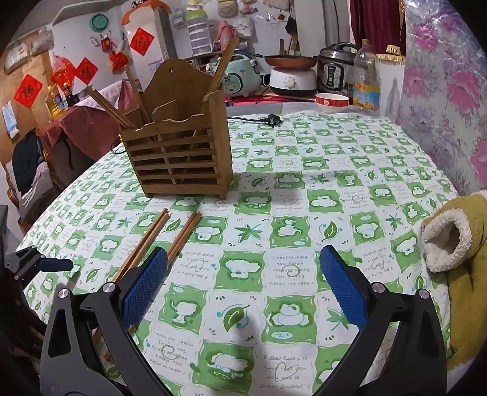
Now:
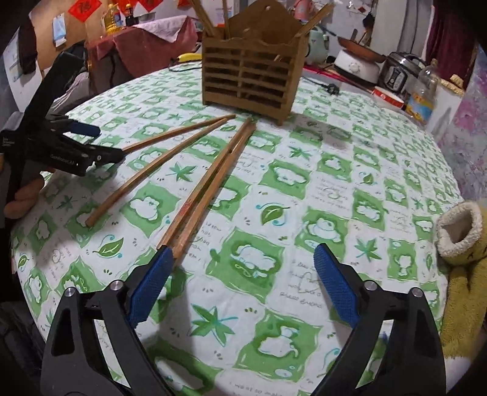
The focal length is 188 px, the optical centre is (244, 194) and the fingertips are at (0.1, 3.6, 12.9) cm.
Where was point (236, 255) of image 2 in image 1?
[212, 364]
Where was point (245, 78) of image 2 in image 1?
[173, 163]
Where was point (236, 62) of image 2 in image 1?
[158, 149]
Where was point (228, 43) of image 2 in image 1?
[143, 131]
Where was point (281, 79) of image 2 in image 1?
[207, 155]
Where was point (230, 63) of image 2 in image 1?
[154, 151]
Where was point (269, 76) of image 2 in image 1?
[195, 155]
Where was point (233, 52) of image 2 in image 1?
[152, 139]
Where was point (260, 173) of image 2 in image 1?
[213, 275]
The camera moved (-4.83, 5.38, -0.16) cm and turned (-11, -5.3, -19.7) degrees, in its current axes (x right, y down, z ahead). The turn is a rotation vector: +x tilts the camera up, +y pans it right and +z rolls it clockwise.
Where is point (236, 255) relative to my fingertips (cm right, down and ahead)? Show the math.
Same point in image 1: (212, 364)
Lens distortion: too large to triangulate
Depth ≈ 12.6 cm
Right of the camera = (x - centre x) * depth / focal length = (236 - 244) * 12.6 / 188 = -0.5 cm
Down from the camera = (y - centre y) * depth / focal length = (255 - 194) * 12.6 / 188 = 4.1 cm
From the fingertips = (right, down, depth) - fingertips = (-0.5, 4.1, 12.6) - (0.1, 3.6, 12.9) = (-0.6, 0.5, -0.3) cm
Between the fingers? yes
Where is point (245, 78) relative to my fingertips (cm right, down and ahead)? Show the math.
Same point in image 1: (173, 163)
Lens distortion: too large to triangulate
Depth ≈ 22.7 cm
Right of the camera ≈ 0.2 cm
Down from the camera ≈ -16.4 cm
From the fingertips = (right, down, depth) - fingertips = (0.2, -16.4, 22.7) - (0.1, 3.6, 12.9) = (0.1, -20.0, 9.8) cm
Between the fingers? no
